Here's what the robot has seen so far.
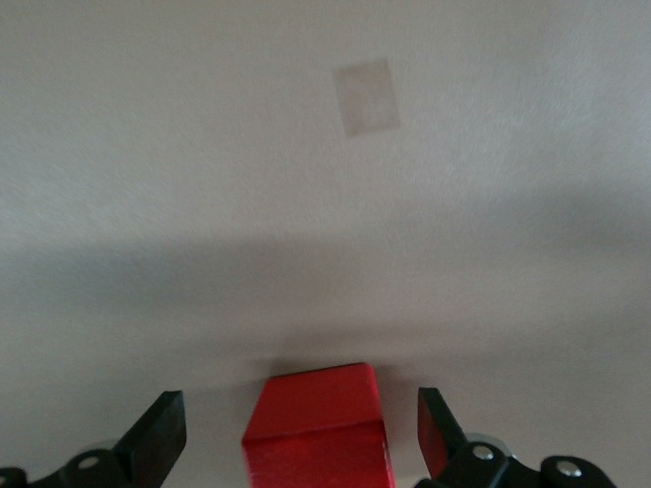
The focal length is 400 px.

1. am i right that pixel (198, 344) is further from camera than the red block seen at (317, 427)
Yes.
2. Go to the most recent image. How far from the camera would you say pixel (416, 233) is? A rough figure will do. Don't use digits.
Seventeen centimetres.
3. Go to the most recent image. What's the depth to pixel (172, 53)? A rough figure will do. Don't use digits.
Sixteen centimetres.
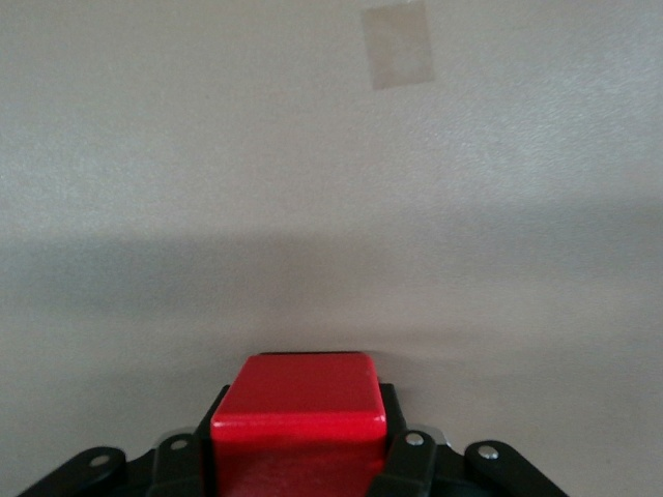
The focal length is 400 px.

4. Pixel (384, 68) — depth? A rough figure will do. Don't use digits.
Fifteen centimetres.
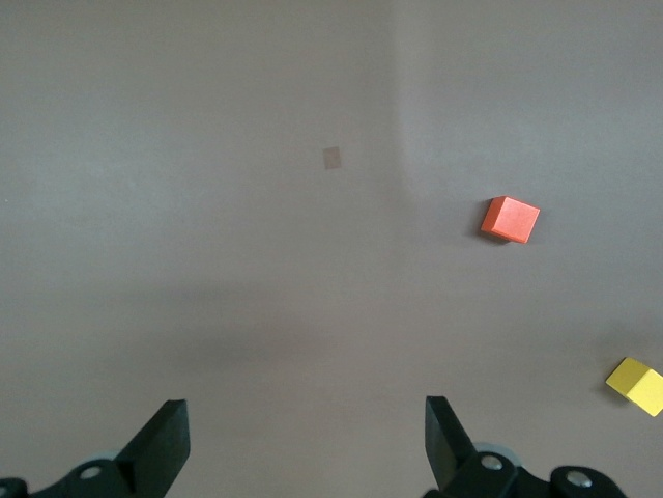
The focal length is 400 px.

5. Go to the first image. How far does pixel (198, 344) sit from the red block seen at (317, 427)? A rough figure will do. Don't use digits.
Seven centimetres.
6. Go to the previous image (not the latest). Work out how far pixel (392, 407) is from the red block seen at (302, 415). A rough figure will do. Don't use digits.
Four centimetres.
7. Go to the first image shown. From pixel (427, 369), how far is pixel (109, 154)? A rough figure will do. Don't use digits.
Seventeen centimetres.
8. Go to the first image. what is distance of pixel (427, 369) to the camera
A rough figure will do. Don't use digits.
Eighteen centimetres.
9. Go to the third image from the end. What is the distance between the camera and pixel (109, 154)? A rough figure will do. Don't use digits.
Seventeen centimetres.
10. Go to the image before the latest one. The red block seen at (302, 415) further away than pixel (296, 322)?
No.
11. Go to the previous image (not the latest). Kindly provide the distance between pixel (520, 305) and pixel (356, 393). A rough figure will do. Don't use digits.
Eight centimetres.
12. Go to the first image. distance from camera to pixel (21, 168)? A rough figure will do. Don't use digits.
Seventeen centimetres.
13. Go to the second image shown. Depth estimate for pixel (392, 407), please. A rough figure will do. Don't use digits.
Fourteen centimetres.
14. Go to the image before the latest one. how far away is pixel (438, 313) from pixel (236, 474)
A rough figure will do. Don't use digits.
Nine centimetres.
